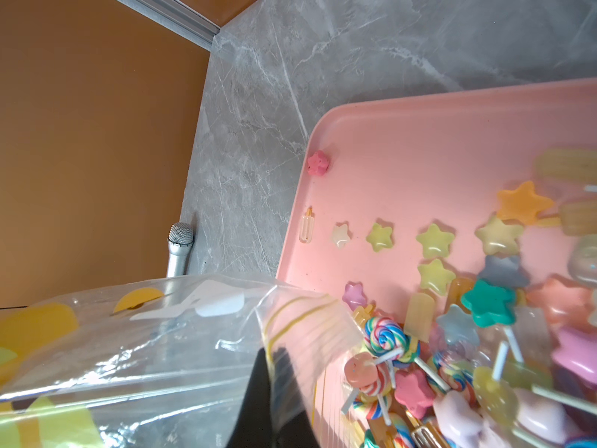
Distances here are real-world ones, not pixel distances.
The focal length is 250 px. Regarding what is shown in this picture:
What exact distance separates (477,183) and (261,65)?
328 millimetres

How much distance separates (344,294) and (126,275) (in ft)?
1.88

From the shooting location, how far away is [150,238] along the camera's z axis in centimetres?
58.0

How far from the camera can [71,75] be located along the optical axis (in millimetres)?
424

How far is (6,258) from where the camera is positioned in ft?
1.40

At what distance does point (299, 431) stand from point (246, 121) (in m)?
0.39

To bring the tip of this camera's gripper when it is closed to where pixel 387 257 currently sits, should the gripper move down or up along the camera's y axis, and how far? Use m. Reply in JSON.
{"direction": "up", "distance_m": 0.025}

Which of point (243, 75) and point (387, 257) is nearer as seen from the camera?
point (387, 257)

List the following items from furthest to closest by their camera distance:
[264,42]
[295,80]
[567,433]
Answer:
[264,42] > [295,80] > [567,433]

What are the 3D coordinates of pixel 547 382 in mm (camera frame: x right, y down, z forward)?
(117, 70, 134)

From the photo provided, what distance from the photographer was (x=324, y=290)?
0.802 feet

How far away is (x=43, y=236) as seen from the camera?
17.86 inches

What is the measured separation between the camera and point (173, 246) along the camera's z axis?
1.531 ft

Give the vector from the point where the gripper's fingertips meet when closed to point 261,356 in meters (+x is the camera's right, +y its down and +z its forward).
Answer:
(-0.004, -0.005, -0.007)

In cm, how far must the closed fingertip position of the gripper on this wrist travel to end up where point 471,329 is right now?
12.0

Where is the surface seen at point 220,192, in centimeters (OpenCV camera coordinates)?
(-13.9, -5.2, 43.0)

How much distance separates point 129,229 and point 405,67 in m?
0.60

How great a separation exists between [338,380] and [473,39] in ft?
0.86

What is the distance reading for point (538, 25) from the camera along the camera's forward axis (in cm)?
15.7

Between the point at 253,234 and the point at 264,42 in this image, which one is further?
the point at 264,42

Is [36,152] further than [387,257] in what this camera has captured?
Yes

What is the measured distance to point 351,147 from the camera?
23.6 cm

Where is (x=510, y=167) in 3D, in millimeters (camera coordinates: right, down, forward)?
(121, -30, 157)

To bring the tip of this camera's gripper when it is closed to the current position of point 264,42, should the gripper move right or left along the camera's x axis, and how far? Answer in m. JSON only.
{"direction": "left", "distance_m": 0.043}

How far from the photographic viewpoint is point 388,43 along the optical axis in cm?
22.4

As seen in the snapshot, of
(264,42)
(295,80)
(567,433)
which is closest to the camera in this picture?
(567,433)

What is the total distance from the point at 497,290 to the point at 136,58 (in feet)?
2.15
